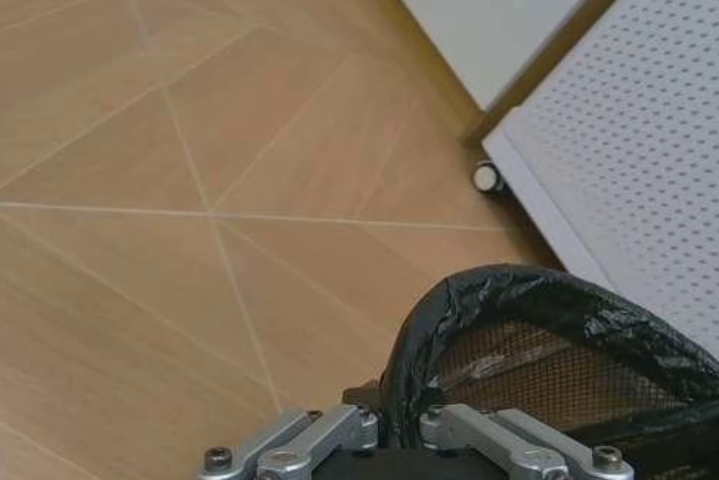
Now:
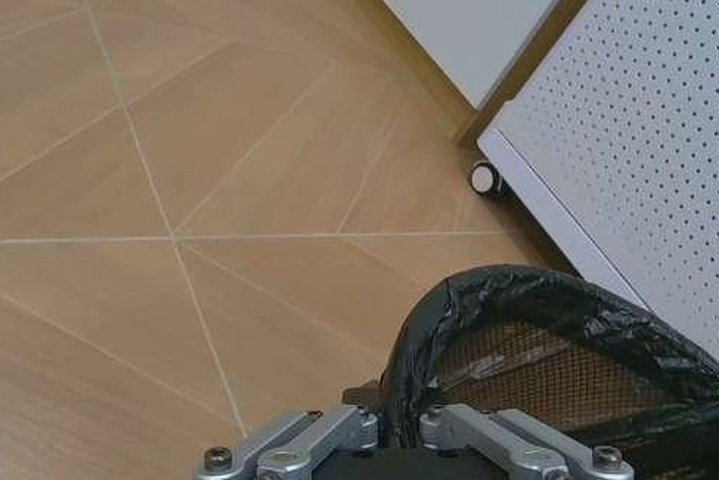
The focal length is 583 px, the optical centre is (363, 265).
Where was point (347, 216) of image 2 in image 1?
[364, 205]
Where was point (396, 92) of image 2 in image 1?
[408, 88]
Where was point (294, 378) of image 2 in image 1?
[318, 350]
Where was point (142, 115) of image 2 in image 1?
[180, 96]
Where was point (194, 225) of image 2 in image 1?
[229, 203]
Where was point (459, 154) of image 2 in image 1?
[464, 153]
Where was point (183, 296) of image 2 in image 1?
[221, 269]
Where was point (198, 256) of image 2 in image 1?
[233, 233]
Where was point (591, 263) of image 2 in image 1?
[582, 262]
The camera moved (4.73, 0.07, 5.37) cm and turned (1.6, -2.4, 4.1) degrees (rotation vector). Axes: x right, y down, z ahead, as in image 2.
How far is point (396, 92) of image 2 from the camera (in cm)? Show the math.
Match in image 1: (408, 88)
Lens distortion: small
Without the rotation = (408, 88) rotated by (-1.6, 2.4, -4.1) degrees = (420, 101)
Parallax in x = 420 − 396 = 24 px
Pixels from centre = 420 − 363 = 57 px
Depth = (focal length × move right − pixels from centre × move ahead) ÷ parallax = (583 × 4.73 − 57 × 5.37) ÷ 24 = (2757.59 − 306.09) ÷ 24 = 2451.5 ÷ 24 = 102.1 cm
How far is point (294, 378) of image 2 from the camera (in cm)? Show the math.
Match in image 1: (318, 350)
Lens distortion: small
Without the rotation = (318, 350) rotated by (-1.6, 2.4, -4.1) degrees = (349, 369)
Parallax in x = 349 − 294 = 55 px
Pixels from centre = 349 − 363 = -14 px
Depth = (focal length × move right − pixels from centre × move ahead) ÷ parallax = (583 × 4.73 − (-14) × 5.37) ÷ 55 = (2757.59 − (-75.18)) ÷ 55 = 2832.77 ÷ 55 = 51.5 cm
